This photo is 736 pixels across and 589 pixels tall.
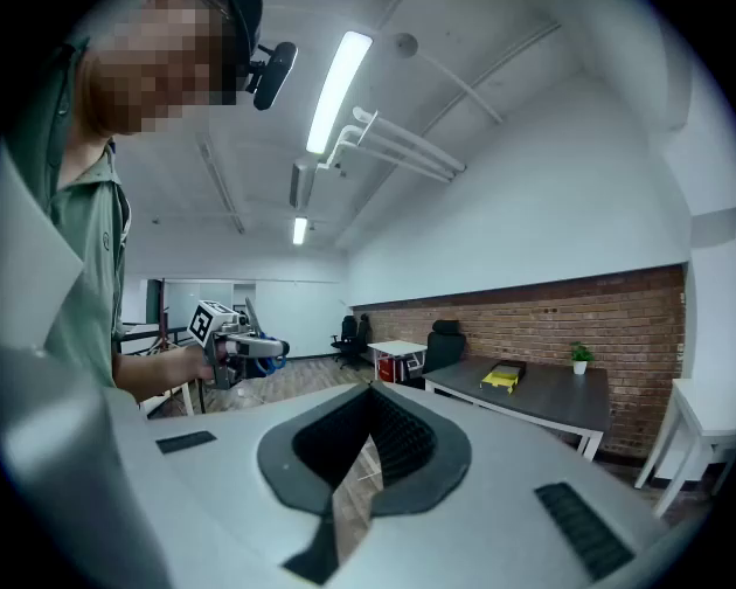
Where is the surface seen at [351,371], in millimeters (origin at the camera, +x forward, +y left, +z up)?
(3374, 344, -1544)

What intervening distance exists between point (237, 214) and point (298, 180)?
2190 millimetres

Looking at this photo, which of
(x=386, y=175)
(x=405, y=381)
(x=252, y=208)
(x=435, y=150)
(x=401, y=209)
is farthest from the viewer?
(x=252, y=208)

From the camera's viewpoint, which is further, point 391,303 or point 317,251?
point 317,251

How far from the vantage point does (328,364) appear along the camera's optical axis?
12.609 ft

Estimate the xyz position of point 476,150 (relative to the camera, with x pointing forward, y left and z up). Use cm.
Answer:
(135.9, -112.6, 151.9)

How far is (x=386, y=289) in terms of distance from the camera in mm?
2996

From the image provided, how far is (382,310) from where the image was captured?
3357 millimetres

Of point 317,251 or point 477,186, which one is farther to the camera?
point 317,251

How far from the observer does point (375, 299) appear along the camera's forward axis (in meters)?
3.326

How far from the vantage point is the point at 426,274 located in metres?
2.122

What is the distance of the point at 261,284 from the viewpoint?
12.715ft

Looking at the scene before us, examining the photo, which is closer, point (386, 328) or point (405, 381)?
point (405, 381)

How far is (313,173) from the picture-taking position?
1644 millimetres

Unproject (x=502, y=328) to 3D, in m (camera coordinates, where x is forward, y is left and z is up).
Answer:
(1.368, -1.241, -0.317)

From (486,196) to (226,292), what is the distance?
510.8cm

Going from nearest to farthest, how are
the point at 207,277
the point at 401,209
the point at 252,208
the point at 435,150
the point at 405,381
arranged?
the point at 435,150, the point at 405,381, the point at 401,209, the point at 252,208, the point at 207,277

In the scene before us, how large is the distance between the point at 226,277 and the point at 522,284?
17.184ft

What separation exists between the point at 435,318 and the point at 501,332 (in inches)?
34.32

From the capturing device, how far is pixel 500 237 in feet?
4.185

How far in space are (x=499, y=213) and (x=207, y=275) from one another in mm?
5466

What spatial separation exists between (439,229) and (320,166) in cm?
148.5

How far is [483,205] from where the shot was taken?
1396mm
